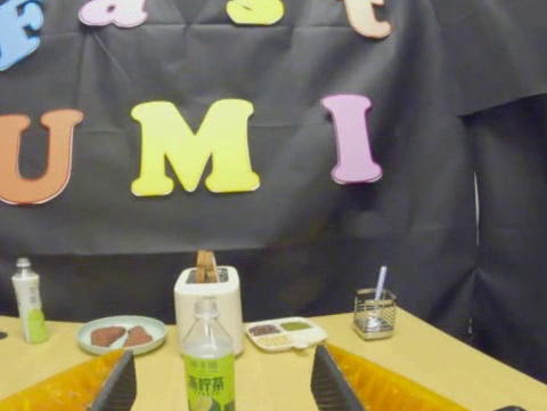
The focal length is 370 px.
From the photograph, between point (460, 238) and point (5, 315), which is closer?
point (5, 315)

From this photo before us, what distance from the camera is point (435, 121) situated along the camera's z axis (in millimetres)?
1091

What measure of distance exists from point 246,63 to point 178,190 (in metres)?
0.477

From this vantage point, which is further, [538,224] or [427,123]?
[427,123]

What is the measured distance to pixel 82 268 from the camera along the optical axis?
2.793 ft

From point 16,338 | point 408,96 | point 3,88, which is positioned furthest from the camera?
point 408,96

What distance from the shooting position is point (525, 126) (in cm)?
87.1

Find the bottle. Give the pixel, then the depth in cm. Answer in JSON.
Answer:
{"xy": [210, 373], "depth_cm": 37.0}

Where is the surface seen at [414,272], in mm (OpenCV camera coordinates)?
(424, 224, 1026)

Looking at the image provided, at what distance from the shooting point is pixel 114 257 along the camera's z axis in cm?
87.2

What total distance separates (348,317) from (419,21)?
1.204m

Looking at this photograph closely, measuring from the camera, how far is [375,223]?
3.376 feet

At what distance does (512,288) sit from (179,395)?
38.81 inches

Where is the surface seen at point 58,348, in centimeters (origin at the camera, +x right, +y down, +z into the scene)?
(-44.0, 34.8, 61.7)

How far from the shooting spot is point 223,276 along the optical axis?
2.412 feet

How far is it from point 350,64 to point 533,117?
2.007 ft

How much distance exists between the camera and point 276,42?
1.041 meters

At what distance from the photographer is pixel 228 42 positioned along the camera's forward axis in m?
1.008
